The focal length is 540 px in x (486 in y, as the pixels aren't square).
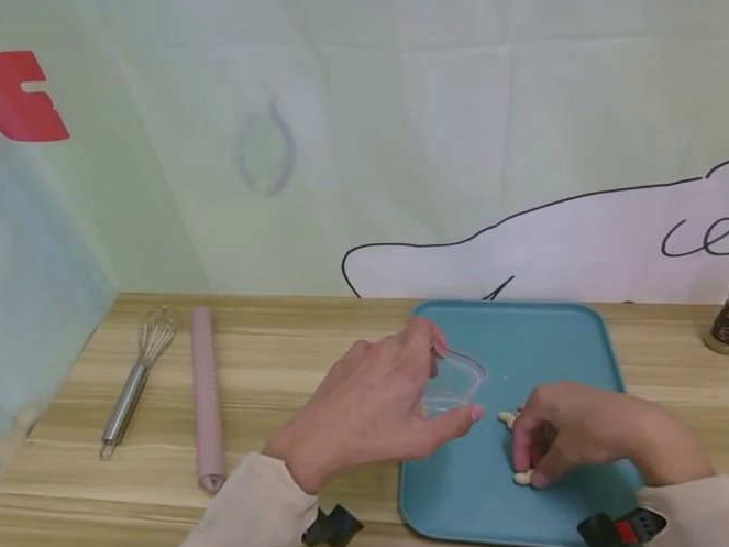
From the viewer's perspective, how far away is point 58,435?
54.8 cm

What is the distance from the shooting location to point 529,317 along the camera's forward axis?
0.624m

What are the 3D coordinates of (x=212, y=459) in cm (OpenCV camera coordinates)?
(-14.7, 20.0, 51.0)

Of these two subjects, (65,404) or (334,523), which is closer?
(334,523)

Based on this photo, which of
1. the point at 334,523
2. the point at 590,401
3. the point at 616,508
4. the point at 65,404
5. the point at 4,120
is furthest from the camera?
the point at 65,404

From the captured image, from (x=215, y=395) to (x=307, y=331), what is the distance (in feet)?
0.459

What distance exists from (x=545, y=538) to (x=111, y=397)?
1.548ft

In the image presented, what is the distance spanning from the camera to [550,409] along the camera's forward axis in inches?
17.89

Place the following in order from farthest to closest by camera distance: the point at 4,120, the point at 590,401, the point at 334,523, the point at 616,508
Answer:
the point at 4,120, the point at 616,508, the point at 590,401, the point at 334,523

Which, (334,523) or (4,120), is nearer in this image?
(334,523)

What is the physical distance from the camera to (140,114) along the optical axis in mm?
527

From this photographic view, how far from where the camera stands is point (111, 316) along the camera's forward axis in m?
0.683

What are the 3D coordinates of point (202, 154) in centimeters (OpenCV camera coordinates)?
(-16.9, -13.6, 55.5)

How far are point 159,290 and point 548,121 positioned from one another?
1.690ft

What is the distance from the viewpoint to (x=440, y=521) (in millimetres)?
462

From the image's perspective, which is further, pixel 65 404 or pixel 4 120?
pixel 65 404

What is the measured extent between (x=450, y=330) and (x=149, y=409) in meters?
0.350

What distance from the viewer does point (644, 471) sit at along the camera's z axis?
39.3cm

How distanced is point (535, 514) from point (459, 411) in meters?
0.155

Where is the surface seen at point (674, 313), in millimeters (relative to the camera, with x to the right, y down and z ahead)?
(361, 52, 639)

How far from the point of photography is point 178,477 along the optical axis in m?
0.502

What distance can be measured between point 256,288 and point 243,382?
15.6cm

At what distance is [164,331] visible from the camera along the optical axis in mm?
646
